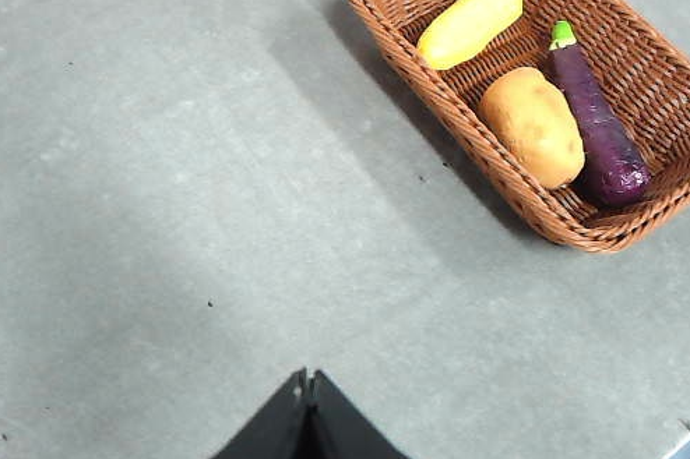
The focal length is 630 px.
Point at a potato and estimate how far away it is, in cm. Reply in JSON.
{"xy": [531, 127], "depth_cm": 44.4}
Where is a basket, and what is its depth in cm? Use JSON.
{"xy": [689, 137], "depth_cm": 47.6}
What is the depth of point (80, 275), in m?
0.432
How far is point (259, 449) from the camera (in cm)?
9.5
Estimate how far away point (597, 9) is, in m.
0.500
